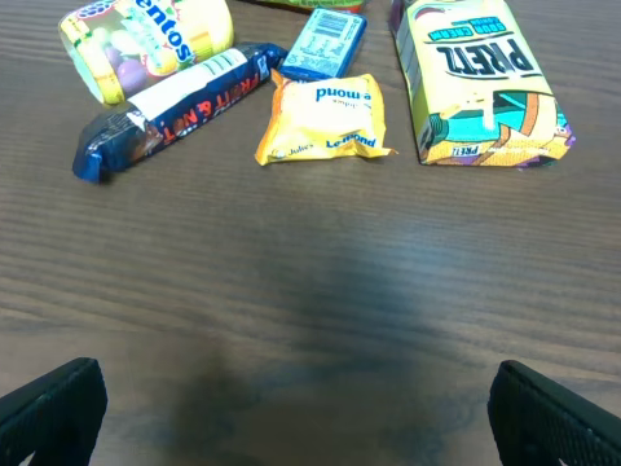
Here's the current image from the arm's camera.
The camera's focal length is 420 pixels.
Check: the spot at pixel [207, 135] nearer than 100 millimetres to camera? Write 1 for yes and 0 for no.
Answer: 0
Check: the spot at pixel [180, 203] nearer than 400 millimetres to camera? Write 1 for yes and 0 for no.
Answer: 1
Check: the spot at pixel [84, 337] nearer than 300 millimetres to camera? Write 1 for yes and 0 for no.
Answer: 1
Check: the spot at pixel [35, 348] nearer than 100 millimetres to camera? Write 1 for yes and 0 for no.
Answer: 0
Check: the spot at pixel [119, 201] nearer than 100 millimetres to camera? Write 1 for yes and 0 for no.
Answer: 0
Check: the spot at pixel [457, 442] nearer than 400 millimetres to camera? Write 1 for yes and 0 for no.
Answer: 1
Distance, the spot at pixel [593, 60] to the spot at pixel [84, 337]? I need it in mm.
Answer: 374 millimetres
